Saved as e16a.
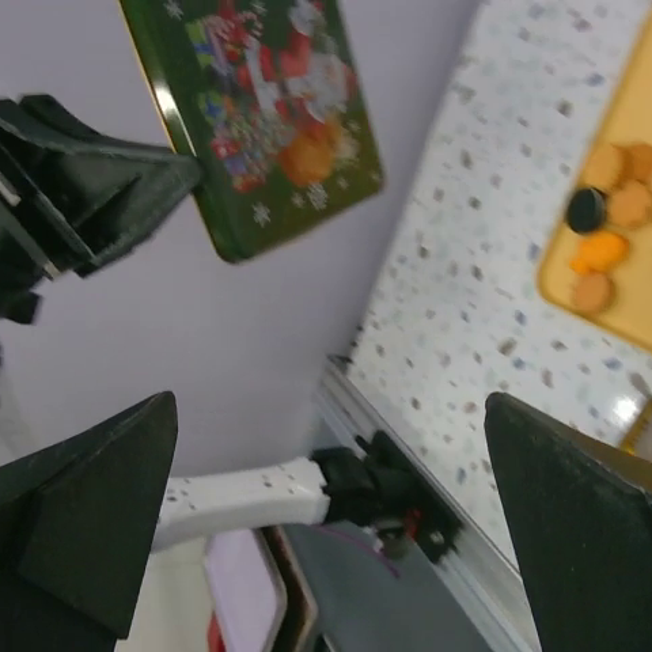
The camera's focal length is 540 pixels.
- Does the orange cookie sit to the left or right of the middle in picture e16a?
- Right.
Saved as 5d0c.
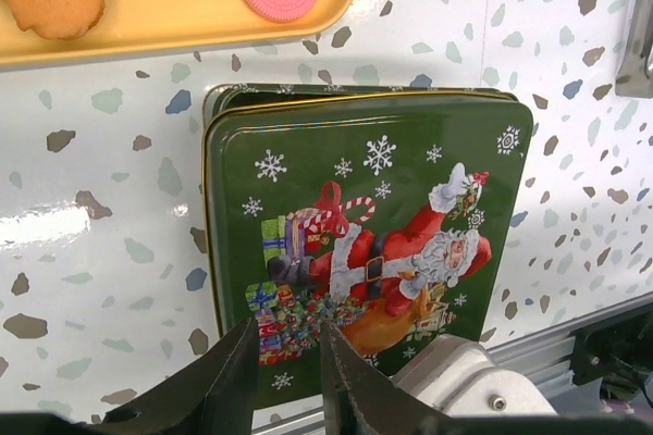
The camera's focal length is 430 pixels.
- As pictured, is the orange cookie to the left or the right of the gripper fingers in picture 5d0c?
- Left.
